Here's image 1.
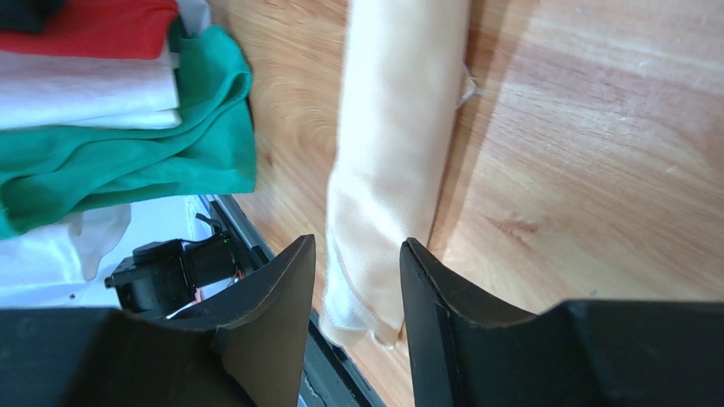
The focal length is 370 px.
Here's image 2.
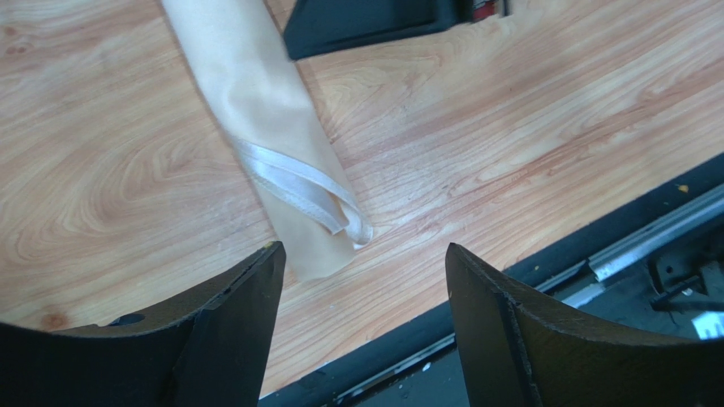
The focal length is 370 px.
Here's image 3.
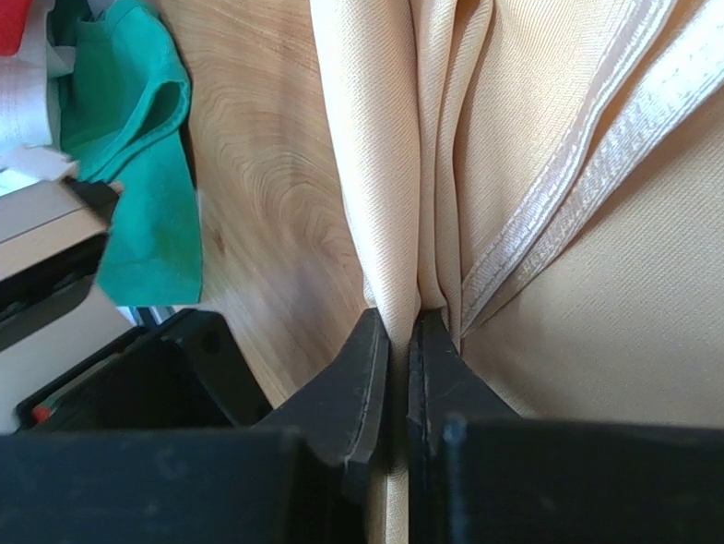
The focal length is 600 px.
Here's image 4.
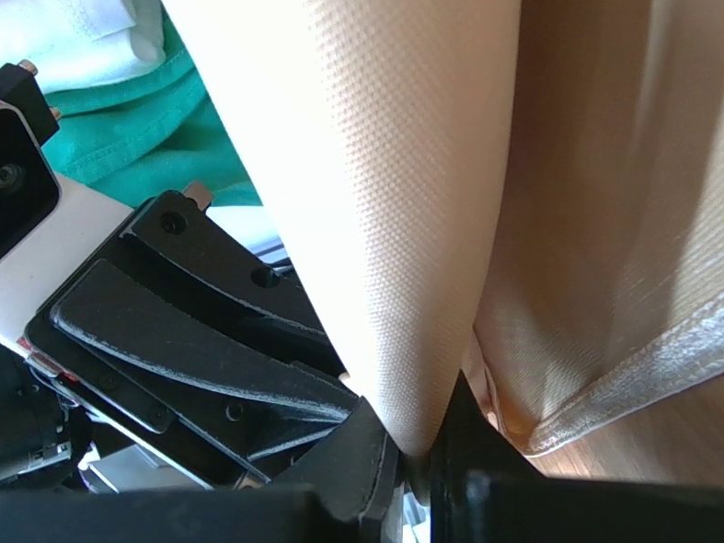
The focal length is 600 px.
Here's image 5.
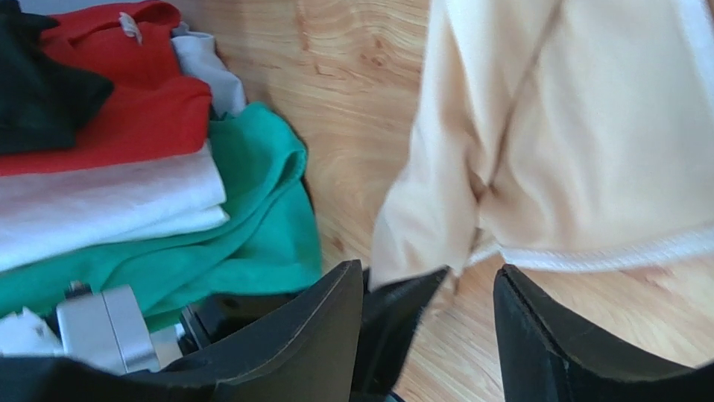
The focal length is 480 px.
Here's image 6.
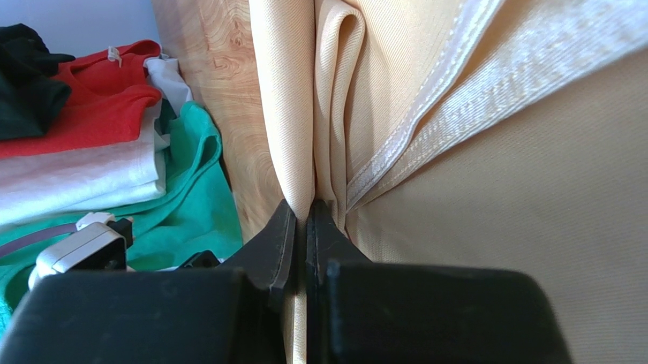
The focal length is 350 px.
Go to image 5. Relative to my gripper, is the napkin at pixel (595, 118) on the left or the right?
Right.

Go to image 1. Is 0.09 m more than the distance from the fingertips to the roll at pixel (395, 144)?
Yep.

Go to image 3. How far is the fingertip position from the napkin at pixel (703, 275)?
About 0.075 m.

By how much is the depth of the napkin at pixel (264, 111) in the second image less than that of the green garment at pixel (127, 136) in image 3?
0.104 m.

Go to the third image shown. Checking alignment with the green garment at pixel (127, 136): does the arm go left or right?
Left.

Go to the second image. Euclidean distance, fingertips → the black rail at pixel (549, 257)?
About 0.212 m.

